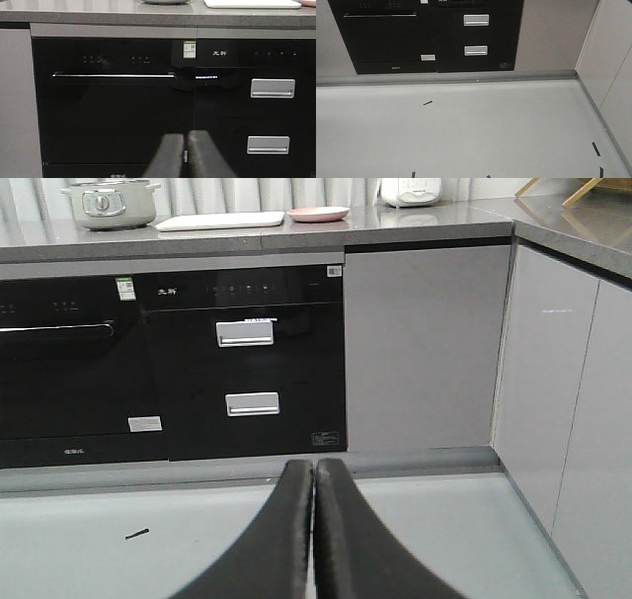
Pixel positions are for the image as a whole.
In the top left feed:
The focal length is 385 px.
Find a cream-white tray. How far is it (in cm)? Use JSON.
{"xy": [252, 1], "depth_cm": 164.5}
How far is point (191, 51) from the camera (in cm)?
140.7
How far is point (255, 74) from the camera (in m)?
1.44
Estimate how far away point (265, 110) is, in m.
1.49
